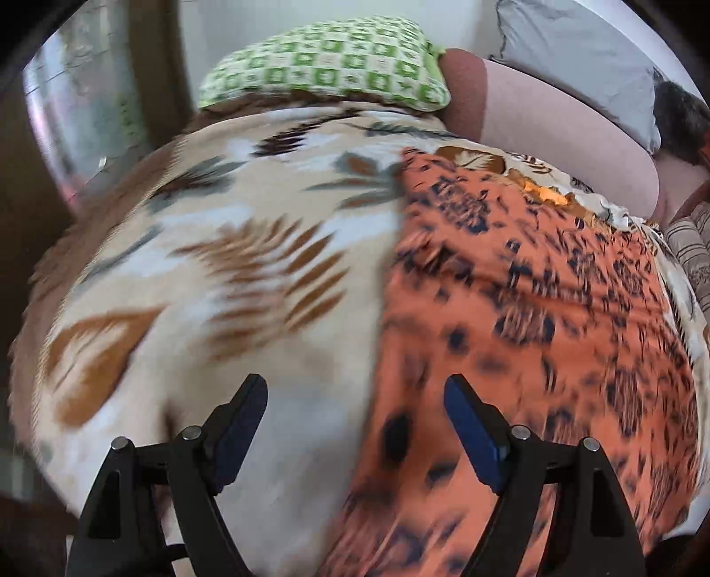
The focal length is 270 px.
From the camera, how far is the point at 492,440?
0.07 m

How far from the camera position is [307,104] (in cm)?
37.8

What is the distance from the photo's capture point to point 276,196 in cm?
26.6

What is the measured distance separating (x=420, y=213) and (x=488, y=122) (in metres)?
0.43

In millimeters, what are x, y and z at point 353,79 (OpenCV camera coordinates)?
(0, -411, 371)

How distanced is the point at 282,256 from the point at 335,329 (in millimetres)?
81

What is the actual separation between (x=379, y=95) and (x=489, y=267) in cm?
40.2

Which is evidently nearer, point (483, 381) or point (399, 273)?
point (483, 381)

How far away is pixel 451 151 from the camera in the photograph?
0.37m

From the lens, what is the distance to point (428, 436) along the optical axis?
13.1 cm

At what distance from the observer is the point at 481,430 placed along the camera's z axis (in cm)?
7.4

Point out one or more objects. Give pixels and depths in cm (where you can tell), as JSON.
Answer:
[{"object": "pink bolster", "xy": [554, 124], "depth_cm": 38.3}, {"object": "beige leaf-print blanket", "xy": [222, 266], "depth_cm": 20.6}, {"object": "grey pillow", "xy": [577, 58]}, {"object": "green checked pillow", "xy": [324, 67]}]

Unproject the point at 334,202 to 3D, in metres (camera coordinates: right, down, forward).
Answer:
(-0.019, -0.104, 0.261)

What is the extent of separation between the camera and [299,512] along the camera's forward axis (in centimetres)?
11.5

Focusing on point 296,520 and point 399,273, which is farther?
point 399,273

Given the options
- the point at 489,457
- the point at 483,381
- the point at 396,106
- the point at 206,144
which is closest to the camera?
the point at 489,457

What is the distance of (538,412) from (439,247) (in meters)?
0.14

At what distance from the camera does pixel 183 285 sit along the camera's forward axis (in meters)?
0.19
